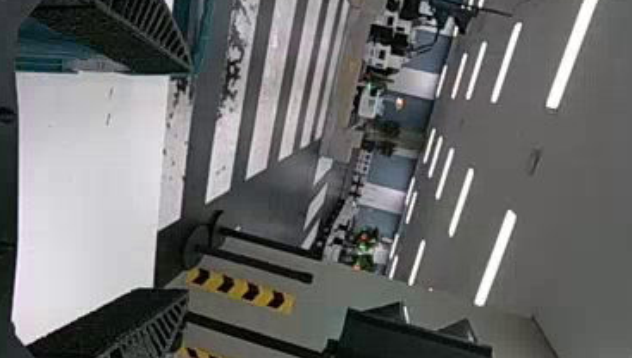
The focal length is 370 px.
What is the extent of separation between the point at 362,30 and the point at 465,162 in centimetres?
313.3

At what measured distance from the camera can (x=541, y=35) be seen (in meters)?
4.57

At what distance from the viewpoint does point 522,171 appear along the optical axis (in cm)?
408.9

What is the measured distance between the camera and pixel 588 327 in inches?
91.32

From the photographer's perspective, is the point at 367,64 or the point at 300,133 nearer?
the point at 300,133

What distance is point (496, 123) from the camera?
5580mm

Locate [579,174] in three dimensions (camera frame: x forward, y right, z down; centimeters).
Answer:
(289.1, 211.3, -3.5)

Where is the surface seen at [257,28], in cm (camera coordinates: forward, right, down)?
(281.4, -43.6, -113.0)

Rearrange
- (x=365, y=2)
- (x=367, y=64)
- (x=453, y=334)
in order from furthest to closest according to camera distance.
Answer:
(x=367, y=64)
(x=365, y=2)
(x=453, y=334)

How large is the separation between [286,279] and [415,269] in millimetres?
6479

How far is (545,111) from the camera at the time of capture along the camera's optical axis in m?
3.89

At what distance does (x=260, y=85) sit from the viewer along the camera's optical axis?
3.19 meters

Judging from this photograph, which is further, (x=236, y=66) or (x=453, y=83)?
(x=453, y=83)

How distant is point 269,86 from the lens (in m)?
3.41

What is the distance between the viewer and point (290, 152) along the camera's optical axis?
15.638 feet

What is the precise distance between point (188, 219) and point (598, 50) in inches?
142.03

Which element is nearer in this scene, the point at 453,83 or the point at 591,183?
the point at 591,183

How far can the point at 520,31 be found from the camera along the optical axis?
5453mm

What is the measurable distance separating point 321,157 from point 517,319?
470.7 cm

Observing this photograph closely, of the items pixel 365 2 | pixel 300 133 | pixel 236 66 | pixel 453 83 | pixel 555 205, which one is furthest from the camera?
pixel 453 83

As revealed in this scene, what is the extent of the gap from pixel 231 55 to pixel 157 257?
4.551 feet

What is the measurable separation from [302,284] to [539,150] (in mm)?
2815

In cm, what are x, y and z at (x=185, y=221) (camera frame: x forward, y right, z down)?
(250.5, -86.4, 28.0)
